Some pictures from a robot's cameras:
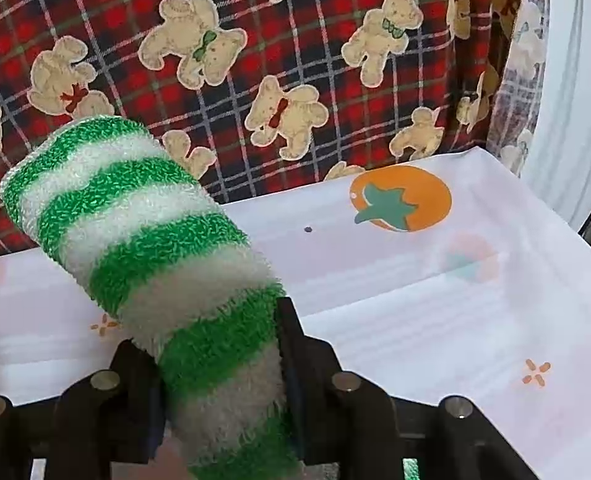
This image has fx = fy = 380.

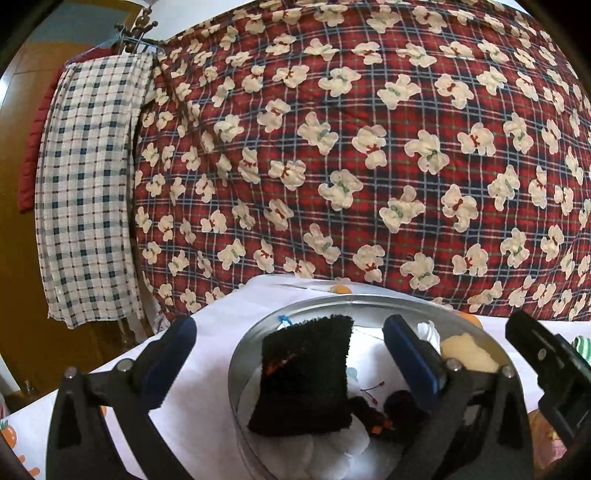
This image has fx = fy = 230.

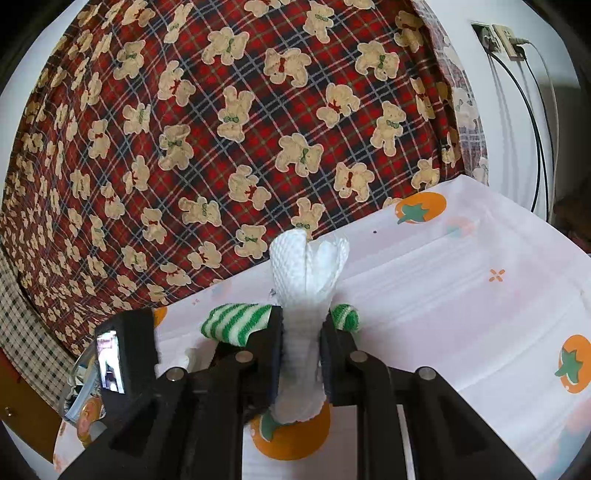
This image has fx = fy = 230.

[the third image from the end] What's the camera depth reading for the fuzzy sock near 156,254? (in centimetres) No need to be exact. about 10 cm
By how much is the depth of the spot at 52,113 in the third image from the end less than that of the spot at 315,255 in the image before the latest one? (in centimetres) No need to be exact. 23 cm
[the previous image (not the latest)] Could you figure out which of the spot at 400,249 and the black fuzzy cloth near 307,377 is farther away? the spot at 400,249
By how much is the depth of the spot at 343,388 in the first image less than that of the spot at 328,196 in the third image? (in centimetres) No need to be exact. 28 cm
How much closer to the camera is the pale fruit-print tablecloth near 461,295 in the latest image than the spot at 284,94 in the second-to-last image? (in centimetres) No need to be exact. 19 cm
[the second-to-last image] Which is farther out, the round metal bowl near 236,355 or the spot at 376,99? the spot at 376,99
